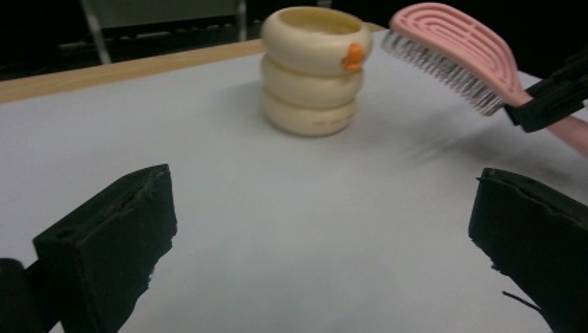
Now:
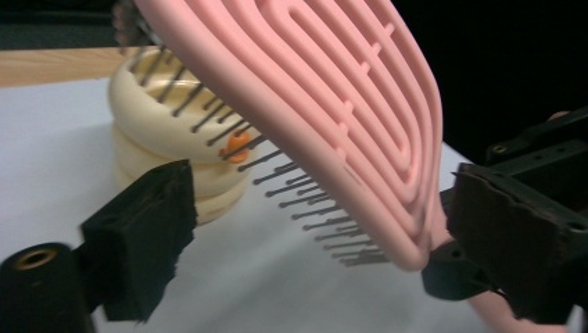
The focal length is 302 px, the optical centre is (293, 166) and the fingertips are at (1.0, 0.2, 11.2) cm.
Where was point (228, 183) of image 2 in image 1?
[349, 93]
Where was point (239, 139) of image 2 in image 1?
[355, 50]
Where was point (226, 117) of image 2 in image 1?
[345, 35]
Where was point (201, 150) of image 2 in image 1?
[330, 59]
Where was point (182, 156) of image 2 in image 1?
[316, 67]
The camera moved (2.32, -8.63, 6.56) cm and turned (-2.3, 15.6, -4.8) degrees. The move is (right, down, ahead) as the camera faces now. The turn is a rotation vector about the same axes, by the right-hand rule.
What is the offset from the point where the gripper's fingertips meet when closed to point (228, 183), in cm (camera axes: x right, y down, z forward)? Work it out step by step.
Match in image 1: (349, 93)
Lens distortion: small
With the camera's turn undone = (349, 93) rotated by (2.3, -15.6, 4.8) degrees = (273, 83)
Parallax in y = 83 - 183 = -100 px
Pixels from centre = 83 - 166 = -83 px
Depth = (focal length * move down - pixels from centre * move ahead) / parallax = (302 * (-8.63) - (-83) * 6.56) / (-100) = (-2606.26 - (-544.48)) / (-100) = -2061.78 / (-100) = 20.6 cm
Right of the camera = (x - centre x) * depth / focal length = (228 - 293) * 20.6 / 302 = -4.4 cm
Down from the camera = (y - centre y) * depth / focal length = (183 - 166) * 20.6 / 302 = 1.2 cm
Offset = (right, down, depth) - fingertips = (-4.4, 1.2, 20.6) - (1.0, 0.2, 11.2) = (-5.4, 1.0, 9.4) cm
Between the fingers? no
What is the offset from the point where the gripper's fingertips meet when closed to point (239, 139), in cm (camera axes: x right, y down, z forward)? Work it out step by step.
Match in image 1: (355, 50)
Lens distortion: small
With the camera's turn undone = (355, 50) rotated by (2.3, -15.6, 4.8) degrees = (282, 41)
Parallax in y = 41 - 139 = -98 px
Pixels from centre = 41 - 166 = -125 px
Depth = (focal length * move down - pixels from centre * move ahead) / parallax = (302 * (-8.63) - (-125) * 6.56) / (-98) = (-2606.26 - (-820)) / (-98) = -1786.26 / (-98) = 18.2 cm
Right of the camera = (x - centre x) * depth / focal length = (239 - 293) * 18.2 / 302 = -3.3 cm
Down from the camera = (y - centre y) * depth / focal length = (139 - 166) * 18.2 / 302 = -1.6 cm
Offset = (right, down, depth) - fingertips = (-3.3, -1.6, 18.2) - (1.0, 0.2, 11.2) = (-4.3, -1.8, 7.0) cm
Between the fingers? no
